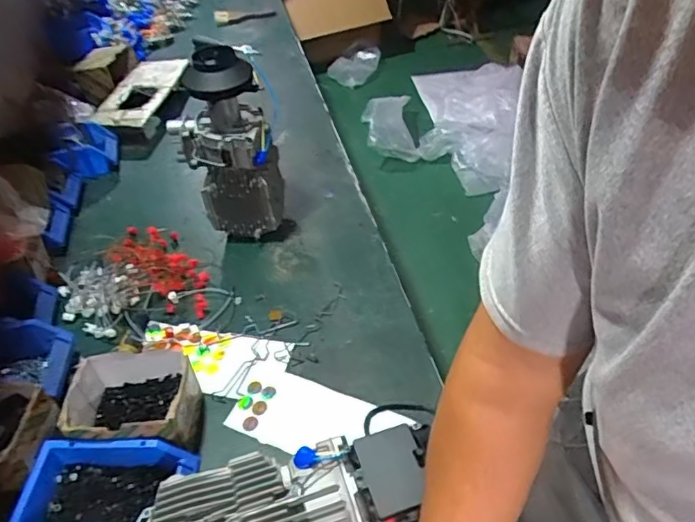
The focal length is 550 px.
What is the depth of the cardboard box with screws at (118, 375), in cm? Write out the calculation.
Opposite edges: (63, 402), (203, 402)
True span ≈ 18.6 cm
Span in the image = 203 - 63 = 140 px
Depth = focal length · true span / span in the image = 550 · 18.6 / 140 = 73.1 cm
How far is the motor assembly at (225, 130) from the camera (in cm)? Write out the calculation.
Opposite edges: (200, 45), (255, 239)
True span ≈ 34.6 cm
Span in the image = √((255 - 200)² + (239 - 45)²) = 202 px
Depth = focal length · true span / span in the image = 550 · 34.6 / 202 = 94.2 cm
